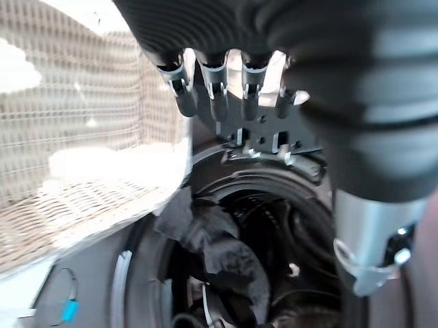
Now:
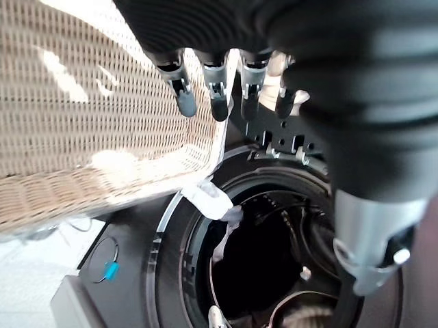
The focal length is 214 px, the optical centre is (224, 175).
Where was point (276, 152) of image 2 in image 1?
[255, 151]
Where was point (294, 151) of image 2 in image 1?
[276, 150]
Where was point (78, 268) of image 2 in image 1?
[33, 308]
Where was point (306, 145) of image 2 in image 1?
[291, 143]
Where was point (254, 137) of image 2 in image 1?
[229, 135]
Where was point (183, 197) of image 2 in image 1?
[149, 213]
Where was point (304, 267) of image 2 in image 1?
[292, 265]
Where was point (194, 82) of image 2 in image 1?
[142, 71]
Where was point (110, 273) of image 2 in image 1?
[69, 315]
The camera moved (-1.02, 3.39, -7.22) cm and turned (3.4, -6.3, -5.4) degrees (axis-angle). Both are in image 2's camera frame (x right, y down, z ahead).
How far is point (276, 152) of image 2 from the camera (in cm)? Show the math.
Match in image 1: (255, 151)
Lens distortion: small
Corrected for the turn = (255, 151) rotated by (-3.4, 6.3, 5.4) degrees = (281, 168)
Parallax in y = 168 - 152 = 16 px
Pixels from centre = 168 - 175 = -7 px
Depth = (focal length × move down - pixels from centre × move ahead) / parallax = (214 × 3.39 - (-7) × (-7.22)) / 16 = (725.46 - 50.54) / 16 = 674.92 / 16 = 42.2 cm
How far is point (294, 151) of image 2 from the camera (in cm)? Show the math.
Match in image 1: (276, 150)
Lens distortion: small
Corrected for the turn = (276, 150) rotated by (-3.4, 6.3, 5.4) degrees = (303, 168)
Parallax in y = 168 - 151 = 17 px
Pixels from centre = 168 - 175 = -7 px
Depth = (focal length × move down - pixels from centre × move ahead) / parallax = (214 × 3.39 - (-7) × (-7.22)) / 17 = (725.46 - 50.54) / 17 = 674.92 / 17 = 39.7 cm
